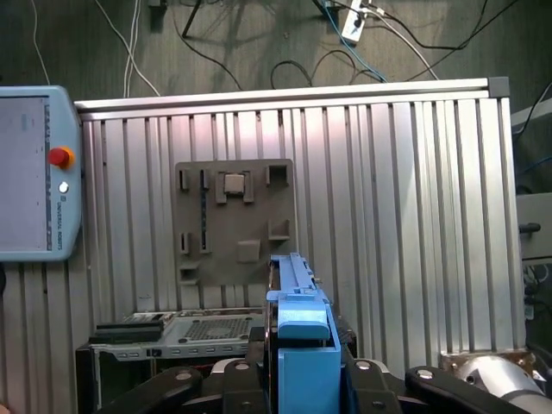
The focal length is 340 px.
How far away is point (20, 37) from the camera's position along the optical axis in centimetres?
146.7

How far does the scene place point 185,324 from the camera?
51.7 cm

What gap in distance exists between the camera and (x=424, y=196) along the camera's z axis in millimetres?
614

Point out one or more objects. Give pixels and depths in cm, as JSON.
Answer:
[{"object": "disk", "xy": [302, 341], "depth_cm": 12.0}, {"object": "pale blue teach pendant", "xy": [34, 165], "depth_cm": 57.5}, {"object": "desk", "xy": [414, 216], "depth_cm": 61.4}]

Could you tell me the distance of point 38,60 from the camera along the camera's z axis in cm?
146.4

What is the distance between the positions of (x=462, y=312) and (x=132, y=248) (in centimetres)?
60.4

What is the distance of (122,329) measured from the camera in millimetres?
466

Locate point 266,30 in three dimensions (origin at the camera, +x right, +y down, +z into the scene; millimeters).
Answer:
(-34, -779, 1469)

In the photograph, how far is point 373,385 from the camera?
0.101m

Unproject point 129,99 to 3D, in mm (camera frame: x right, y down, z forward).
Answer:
(-260, -201, 613)

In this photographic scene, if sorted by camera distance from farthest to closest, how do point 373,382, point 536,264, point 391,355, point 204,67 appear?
point 204,67
point 536,264
point 391,355
point 373,382

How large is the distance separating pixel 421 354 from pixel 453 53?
4.544ft

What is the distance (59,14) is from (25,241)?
1369 millimetres

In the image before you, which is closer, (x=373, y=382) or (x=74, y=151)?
(x=373, y=382)

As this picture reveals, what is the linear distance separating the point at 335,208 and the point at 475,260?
272 mm

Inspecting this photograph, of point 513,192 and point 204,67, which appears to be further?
point 204,67

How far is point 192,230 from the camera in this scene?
599mm

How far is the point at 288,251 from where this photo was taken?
1.964 ft
